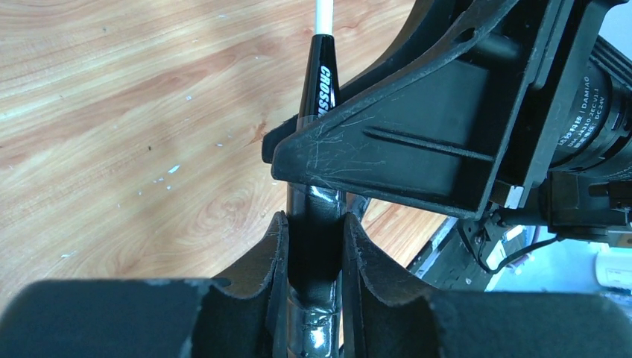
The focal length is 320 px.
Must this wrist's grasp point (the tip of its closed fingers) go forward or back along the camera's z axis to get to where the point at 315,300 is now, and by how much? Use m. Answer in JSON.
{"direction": "back", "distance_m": 0.024}

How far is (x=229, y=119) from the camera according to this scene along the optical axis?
25.3 centimetres

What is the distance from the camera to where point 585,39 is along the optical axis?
0.11 metres

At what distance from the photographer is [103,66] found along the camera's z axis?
8.17 inches

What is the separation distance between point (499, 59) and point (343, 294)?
107 millimetres

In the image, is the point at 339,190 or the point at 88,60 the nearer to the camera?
the point at 339,190

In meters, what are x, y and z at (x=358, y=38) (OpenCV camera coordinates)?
(0.038, -0.151, 0.337)

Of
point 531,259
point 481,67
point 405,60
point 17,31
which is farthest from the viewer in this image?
point 531,259

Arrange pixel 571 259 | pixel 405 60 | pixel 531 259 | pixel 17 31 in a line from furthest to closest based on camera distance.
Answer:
pixel 571 259, pixel 531 259, pixel 17 31, pixel 405 60

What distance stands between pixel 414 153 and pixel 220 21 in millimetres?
211

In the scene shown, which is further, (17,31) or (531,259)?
(531,259)

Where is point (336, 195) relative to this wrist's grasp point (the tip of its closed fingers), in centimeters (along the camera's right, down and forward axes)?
(0.7, -1.2, -2.4)

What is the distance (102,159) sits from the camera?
0.669 feet

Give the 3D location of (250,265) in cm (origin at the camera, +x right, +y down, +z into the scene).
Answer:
(-1.9, 2.2, 8.7)

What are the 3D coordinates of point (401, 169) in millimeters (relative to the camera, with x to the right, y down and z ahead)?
(30, -5, 121)

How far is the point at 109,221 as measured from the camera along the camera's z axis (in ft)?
0.67

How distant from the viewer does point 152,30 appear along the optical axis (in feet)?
0.74

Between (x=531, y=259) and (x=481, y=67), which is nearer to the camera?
(x=481, y=67)

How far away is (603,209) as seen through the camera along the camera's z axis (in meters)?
0.33

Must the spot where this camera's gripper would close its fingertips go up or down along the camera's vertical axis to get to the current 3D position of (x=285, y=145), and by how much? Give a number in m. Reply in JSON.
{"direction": "up", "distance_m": 0.030}

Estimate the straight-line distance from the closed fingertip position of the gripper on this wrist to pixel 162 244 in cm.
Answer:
13.1

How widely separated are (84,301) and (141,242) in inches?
8.13

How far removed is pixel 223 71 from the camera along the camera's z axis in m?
0.25

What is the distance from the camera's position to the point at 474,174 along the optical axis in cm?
12.0

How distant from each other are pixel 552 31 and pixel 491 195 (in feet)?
0.20

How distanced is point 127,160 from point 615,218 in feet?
1.44

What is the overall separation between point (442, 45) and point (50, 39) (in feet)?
0.74
